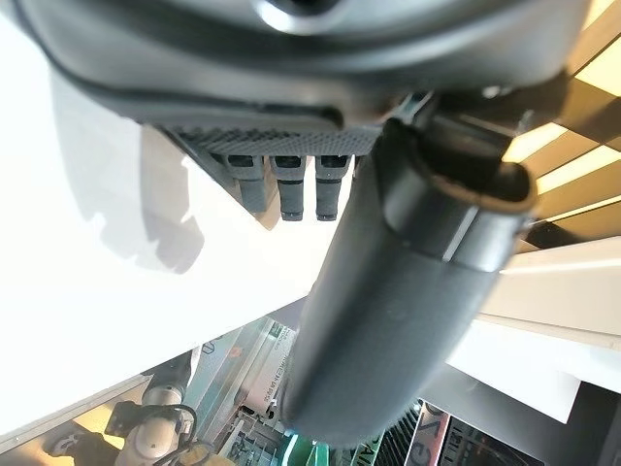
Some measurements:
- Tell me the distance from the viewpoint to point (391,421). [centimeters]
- 7.9cm
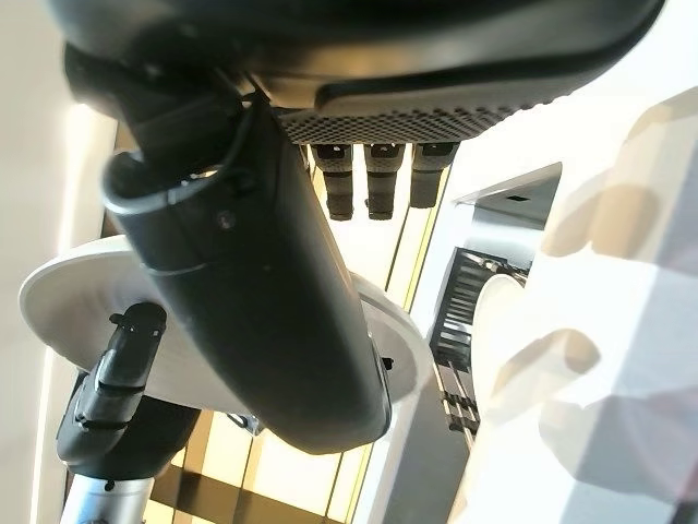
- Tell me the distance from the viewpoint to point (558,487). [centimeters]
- 12.4cm
